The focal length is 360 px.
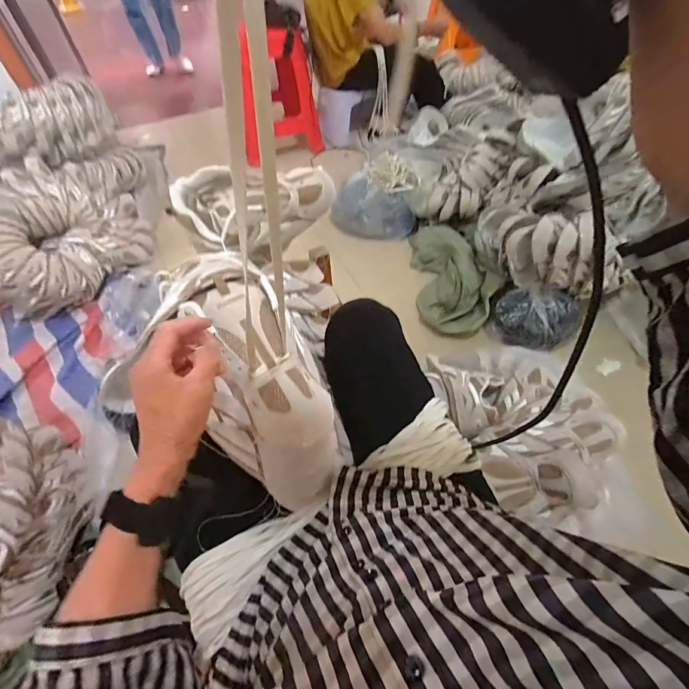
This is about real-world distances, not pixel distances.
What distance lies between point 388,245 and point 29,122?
1.410 metres

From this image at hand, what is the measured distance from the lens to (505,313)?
43.41 inches

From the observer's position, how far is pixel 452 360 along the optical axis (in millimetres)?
977

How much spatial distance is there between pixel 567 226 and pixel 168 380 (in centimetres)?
101.0

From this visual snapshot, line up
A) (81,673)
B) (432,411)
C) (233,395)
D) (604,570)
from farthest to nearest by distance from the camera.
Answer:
(432,411), (233,395), (81,673), (604,570)

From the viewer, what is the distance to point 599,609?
0.517 feet

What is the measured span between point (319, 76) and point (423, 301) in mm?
1406

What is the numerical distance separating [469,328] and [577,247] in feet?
1.222

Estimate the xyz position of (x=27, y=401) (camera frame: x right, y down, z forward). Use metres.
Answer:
(-0.961, 0.171, 1.086)

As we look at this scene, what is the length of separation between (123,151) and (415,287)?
4.804 ft

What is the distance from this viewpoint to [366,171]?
4.598ft

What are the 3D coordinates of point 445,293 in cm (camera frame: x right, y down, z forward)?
(33.4, -16.9, 118.2)

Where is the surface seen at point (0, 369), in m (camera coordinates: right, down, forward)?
(-1.054, 0.076, 1.098)

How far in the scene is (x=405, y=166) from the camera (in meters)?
1.356

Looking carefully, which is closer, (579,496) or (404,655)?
(404,655)

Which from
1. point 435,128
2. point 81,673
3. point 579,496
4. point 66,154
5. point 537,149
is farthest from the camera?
point 435,128

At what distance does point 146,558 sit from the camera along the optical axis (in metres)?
0.281

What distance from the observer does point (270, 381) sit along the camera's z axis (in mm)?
398

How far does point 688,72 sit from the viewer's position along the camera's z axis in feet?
0.778

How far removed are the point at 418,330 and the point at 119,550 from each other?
997mm

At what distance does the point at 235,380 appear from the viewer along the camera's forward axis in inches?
15.74

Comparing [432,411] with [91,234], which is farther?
[91,234]
